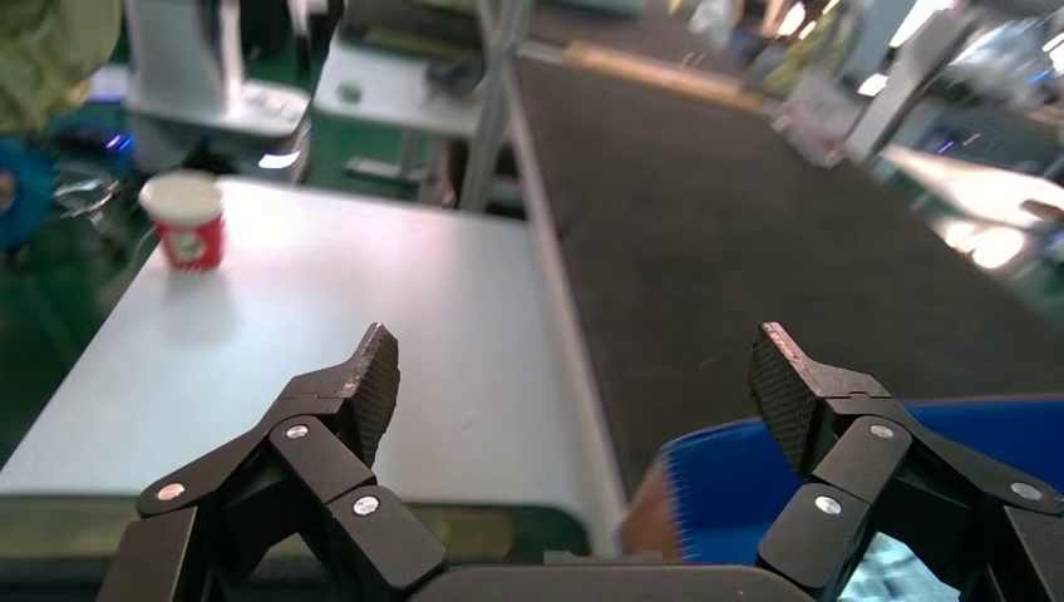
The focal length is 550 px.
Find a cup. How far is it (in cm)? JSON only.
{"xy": [183, 220], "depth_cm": 62.4}
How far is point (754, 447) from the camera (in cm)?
25.2
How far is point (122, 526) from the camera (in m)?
0.400
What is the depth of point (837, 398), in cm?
11.4
